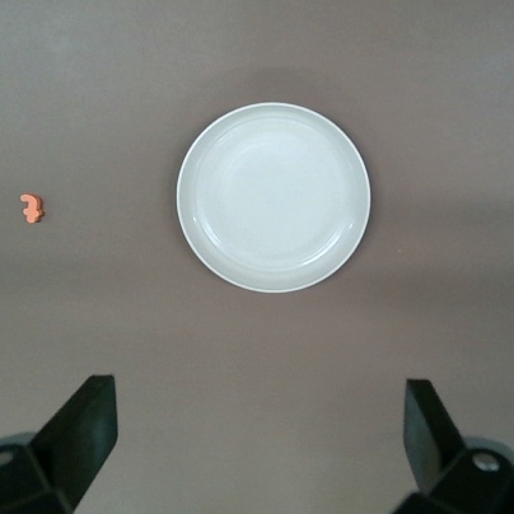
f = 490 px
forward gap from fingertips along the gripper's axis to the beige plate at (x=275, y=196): 14.4 in
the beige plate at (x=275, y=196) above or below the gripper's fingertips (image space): above
